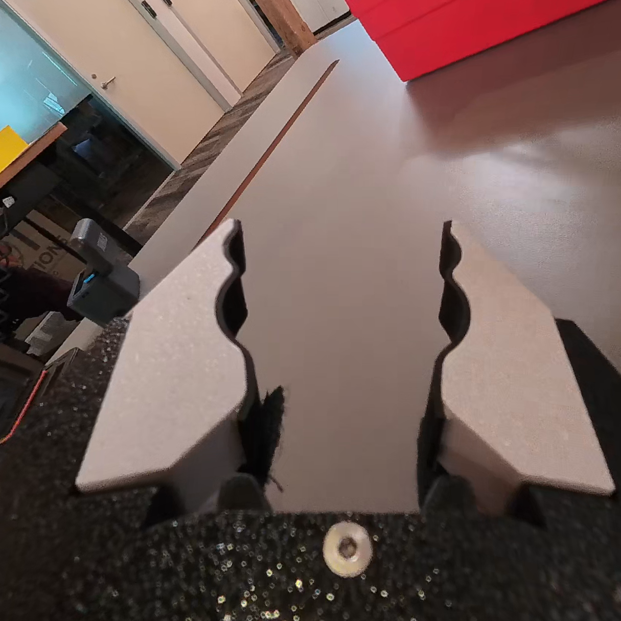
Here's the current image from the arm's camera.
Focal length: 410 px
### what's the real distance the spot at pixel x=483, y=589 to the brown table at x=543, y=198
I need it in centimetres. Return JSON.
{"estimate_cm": 20.4}

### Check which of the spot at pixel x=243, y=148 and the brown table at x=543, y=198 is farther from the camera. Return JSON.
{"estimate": "spot at pixel x=243, y=148"}

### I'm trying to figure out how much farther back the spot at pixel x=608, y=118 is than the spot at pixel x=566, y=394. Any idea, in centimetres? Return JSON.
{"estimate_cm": 12.8}

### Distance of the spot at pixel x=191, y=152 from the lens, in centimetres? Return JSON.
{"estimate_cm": 413.6}

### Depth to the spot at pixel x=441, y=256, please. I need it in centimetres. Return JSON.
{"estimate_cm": 12.9}

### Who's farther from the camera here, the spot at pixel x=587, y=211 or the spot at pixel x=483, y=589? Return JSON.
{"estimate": "spot at pixel x=587, y=211"}

